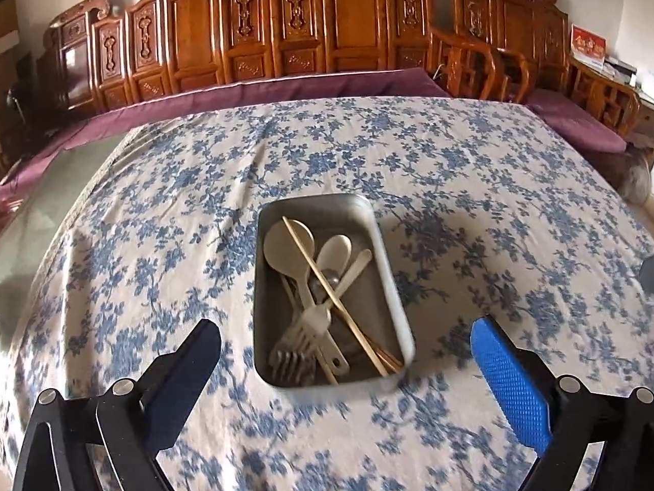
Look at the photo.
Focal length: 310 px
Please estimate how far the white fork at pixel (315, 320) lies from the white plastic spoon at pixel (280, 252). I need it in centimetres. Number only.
9.7

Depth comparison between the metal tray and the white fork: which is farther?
metal tray

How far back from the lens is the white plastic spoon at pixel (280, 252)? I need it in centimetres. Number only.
32.7

